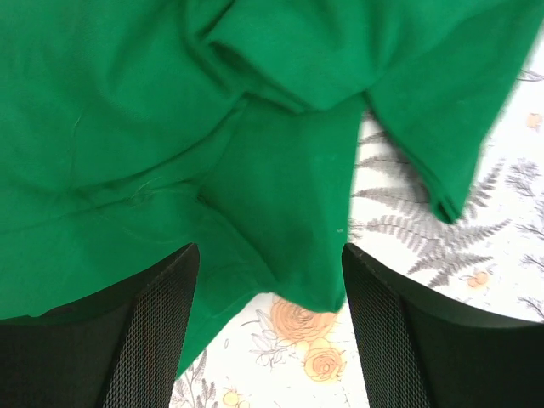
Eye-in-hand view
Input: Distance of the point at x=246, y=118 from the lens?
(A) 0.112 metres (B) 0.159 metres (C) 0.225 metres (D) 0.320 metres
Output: B
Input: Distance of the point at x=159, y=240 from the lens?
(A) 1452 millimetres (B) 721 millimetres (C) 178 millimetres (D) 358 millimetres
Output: C
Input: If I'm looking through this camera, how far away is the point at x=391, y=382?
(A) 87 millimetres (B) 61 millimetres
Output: A
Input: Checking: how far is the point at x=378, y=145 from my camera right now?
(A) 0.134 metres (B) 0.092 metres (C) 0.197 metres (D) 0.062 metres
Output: C
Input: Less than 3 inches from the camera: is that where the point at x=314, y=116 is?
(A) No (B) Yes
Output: A
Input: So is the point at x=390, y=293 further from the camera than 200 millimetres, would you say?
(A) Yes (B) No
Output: B
